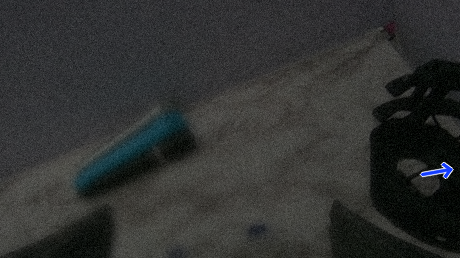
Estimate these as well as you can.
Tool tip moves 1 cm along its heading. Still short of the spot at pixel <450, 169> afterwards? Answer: yep
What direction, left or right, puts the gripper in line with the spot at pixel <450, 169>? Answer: right
